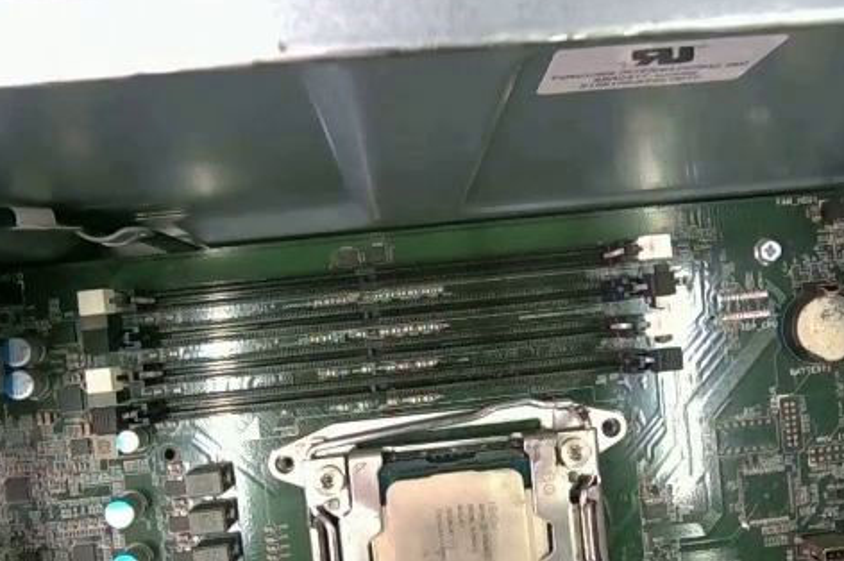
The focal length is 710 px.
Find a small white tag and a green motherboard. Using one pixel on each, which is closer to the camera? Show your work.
Small white tag: at (716, 59), depth ≈ 9.5 cm
Green motherboard: at (49, 393), depth ≈ 19.9 cm
Depths: 9.5 < 19.9
Closer to the camera: small white tag
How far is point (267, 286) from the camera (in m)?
0.201
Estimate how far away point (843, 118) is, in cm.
13.3
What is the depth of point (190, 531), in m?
0.196
